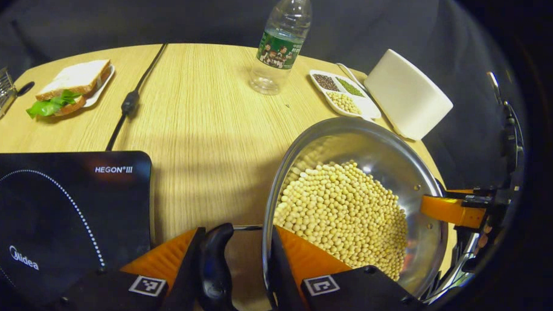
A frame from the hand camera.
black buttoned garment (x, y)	Not visible.
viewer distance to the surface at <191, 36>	15 in.
